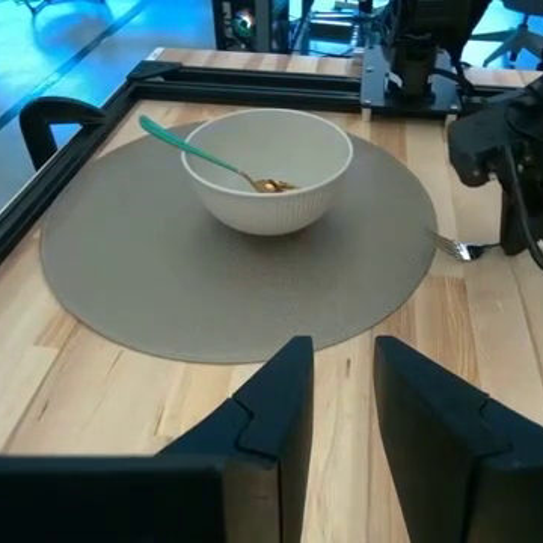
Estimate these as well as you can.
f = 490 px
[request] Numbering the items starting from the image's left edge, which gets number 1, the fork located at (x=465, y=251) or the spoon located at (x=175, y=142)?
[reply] the spoon
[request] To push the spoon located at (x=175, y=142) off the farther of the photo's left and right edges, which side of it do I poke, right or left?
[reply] left
